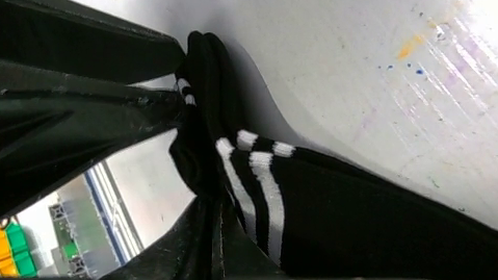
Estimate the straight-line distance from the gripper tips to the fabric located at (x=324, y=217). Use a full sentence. Measured from the fingertips, the fabric located at (x=324, y=217) is 5.9 centimeters away.
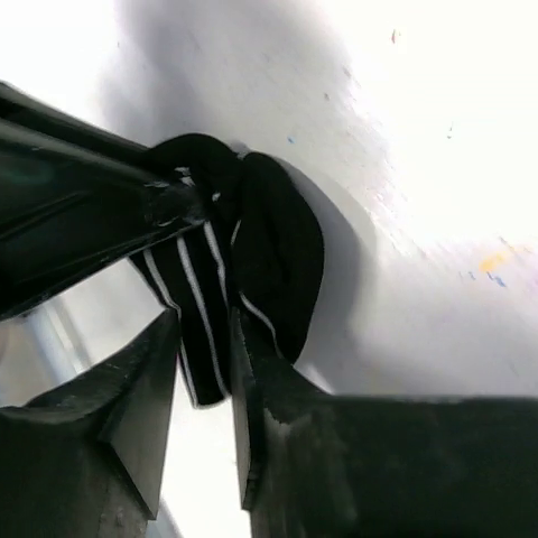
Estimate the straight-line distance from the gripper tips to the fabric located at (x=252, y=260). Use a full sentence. Measured from the fingertips, the fabric located at (x=252, y=260) is 2.8 centimeters away.
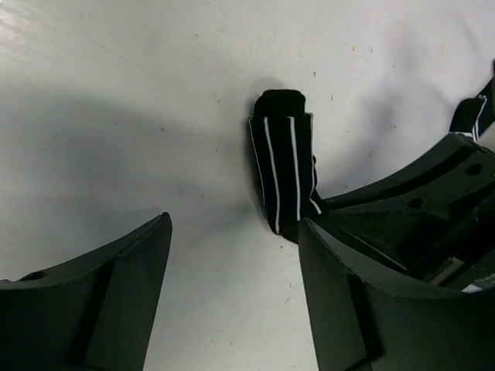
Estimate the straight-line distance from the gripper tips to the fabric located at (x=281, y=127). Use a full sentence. Measured from the fingertips, the fabric located at (x=281, y=127) is 5.6 centimeters away.
